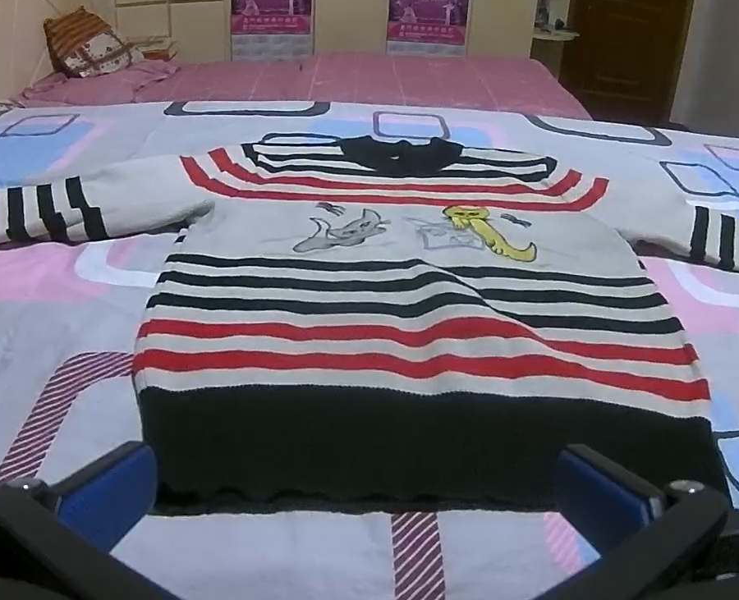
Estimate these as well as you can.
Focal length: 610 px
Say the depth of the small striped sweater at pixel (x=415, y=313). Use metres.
About 0.448 m.
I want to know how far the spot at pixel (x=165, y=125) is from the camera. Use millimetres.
About 787 mm.
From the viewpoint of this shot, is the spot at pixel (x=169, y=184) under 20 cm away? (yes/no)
No.
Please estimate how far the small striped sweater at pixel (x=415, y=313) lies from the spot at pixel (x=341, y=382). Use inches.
About 3.6 in.
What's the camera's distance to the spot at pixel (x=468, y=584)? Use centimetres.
About 27.1 cm.
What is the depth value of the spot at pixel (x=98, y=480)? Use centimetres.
About 11.1 cm.
